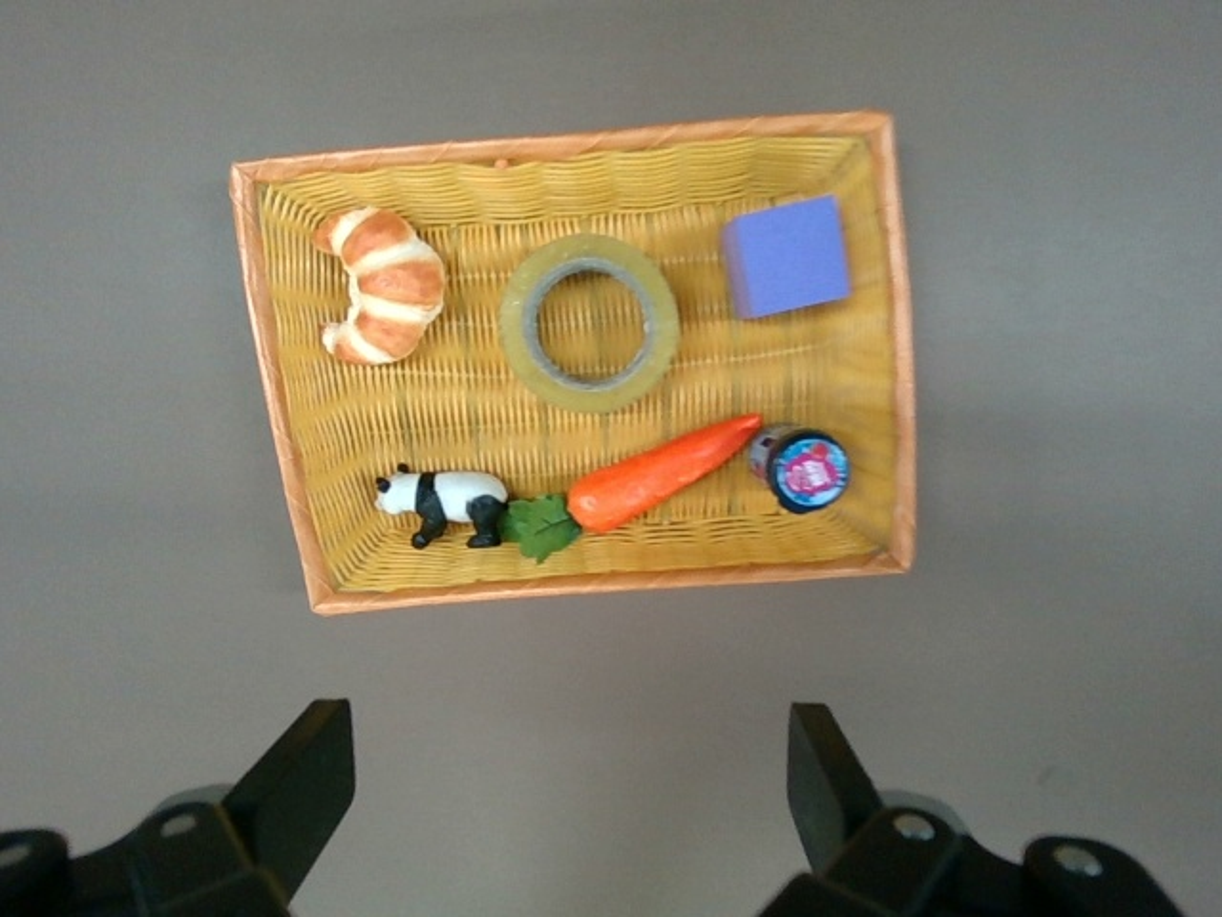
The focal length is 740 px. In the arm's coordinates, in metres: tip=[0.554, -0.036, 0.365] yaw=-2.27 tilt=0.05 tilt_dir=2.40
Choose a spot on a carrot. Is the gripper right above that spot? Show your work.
Carrot: at (613, 495)
Going straight down, the gripper lands at: (603, 489)
Offset right in the image: about 0.007 m
Offset up in the image: about -0.005 m
Image right, in the arm's axes = (cos(yaw), sin(yaw)) = (cos(-2.27), sin(-2.27)) = (-0.644, -0.765)
Image up, in the arm's axes = (-sin(yaw), cos(yaw)) = (0.765, -0.644)
Move = offset right * image right + offset up * image up = 0.007 * (-0.644, -0.765) + (-0.005) * (0.765, -0.644) = (-0.008, -0.002) m
Target = tip + move = (0.554, -0.036) + (-0.008, -0.002) = (0.546, -0.038) m
Length of the move = sqrt((-0.008)^2 + (-0.002)^2) = 0.008 m
Lined up (within 0.02 m)? 0.008 < 0.02, so yes
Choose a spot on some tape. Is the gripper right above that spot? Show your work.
Tape: at (579, 253)
Going straight down, the gripper lands at: (603, 489)
Offset right in the image: about -0.011 m
Offset up in the image: about 0.150 m
Image right, in the arm's axes = (cos(yaw), sin(yaw)) = (cos(-2.27), sin(-2.27)) = (-0.644, -0.765)
Image up, in the arm's axes = (-sin(yaw), cos(yaw)) = (0.765, -0.644)
Move = offset right * image right + offset up * image up = -0.011 * (-0.644, -0.765) + 0.150 * (0.765, -0.644) = (0.122, -0.088) m
Target = tip + move = (0.554, -0.036) + (0.122, -0.088) = (0.676, -0.124) m
Length of the move = sqrt(0.122^2 + (-0.088)^2) = 0.150 m
Lined up (within 0.02 m)? 0.150 >= 0.02, so no
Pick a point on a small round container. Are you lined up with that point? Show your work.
Small round container: at (795, 459)
Going straight down, the gripper lands at: (603, 489)
Offset right in the image: about 0.116 m
Offset up in the image: about 0.024 m
Image right, in the arm's axes = (cos(yaw), sin(yaw)) = (cos(-2.27), sin(-2.27)) = (-0.644, -0.765)
Image up, in the arm's axes = (-sin(yaw), cos(yaw)) = (0.765, -0.644)
Move = offset right * image right + offset up * image up = 0.116 * (-0.644, -0.765) + 0.024 * (0.765, -0.644) = (-0.056, -0.104) m
Target = tip + move = (0.554, -0.036) + (-0.056, -0.104) = (0.498, -0.140) m
Length of the move = sqrt((-0.056)^2 + (-0.104)^2) = 0.118 m
Lined up (within 0.02 m)? 0.118 >= 0.02, so no
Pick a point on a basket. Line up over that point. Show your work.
Basket: at (829, 367)
Going straight down, the gripper lands at: (603, 489)
Offset right in the image: about 0.155 m
Offset up in the image: about 0.077 m
Image right, in the arm's axes = (cos(yaw), sin(yaw)) = (cos(-2.27), sin(-2.27)) = (-0.644, -0.765)
Image up, in the arm's axes = (-sin(yaw), cos(yaw)) = (0.765, -0.644)
Move = offset right * image right + offset up * image up = 0.155 * (-0.644, -0.765) + 0.077 * (0.765, -0.644) = (-0.041, -0.168) m
Target = tip + move = (0.554, -0.036) + (-0.041, -0.168) = (0.513, -0.204) m
Length of the move = sqrt((-0.041)^2 + (-0.168)^2) = 0.173 m
Lined up already (within 0.02 m)? 0.173 >= 0.02, so no
